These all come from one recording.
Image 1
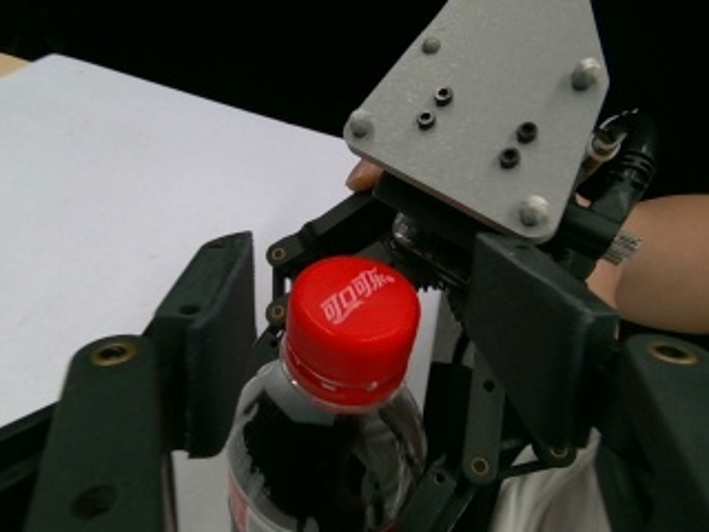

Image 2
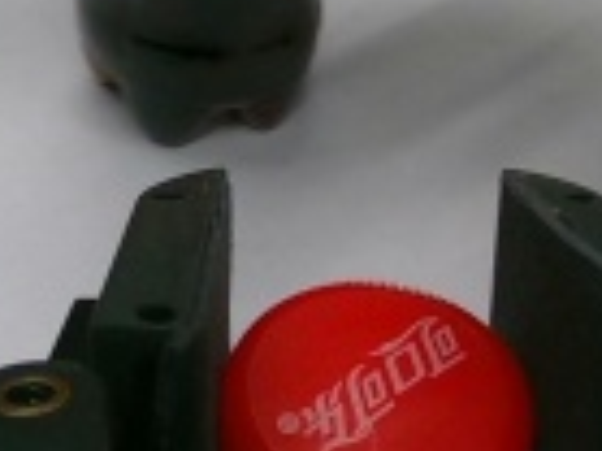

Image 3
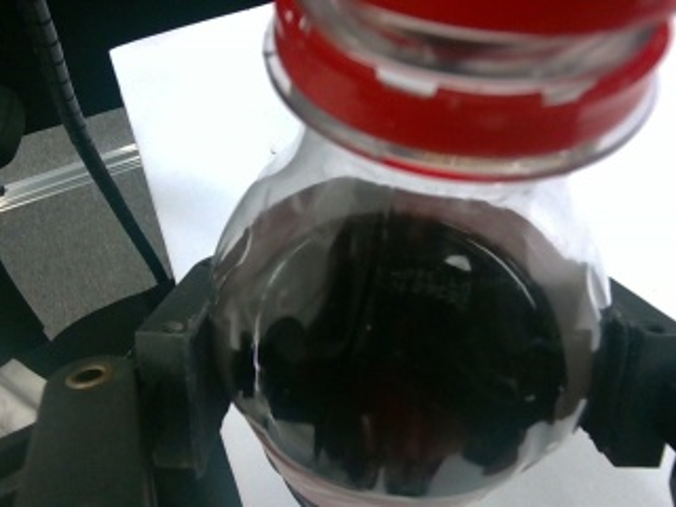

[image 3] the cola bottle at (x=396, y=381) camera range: 6.9 cm
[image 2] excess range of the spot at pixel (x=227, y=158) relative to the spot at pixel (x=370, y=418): 16.0 cm
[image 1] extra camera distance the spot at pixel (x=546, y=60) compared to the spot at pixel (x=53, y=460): 7.7 cm
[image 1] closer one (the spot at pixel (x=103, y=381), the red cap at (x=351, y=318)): The spot at pixel (x=103, y=381)
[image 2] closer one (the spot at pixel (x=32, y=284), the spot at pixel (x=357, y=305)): The spot at pixel (x=357, y=305)
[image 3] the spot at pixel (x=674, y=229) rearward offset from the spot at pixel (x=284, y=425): 17.2 cm
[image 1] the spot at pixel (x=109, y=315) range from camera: 32.3 cm
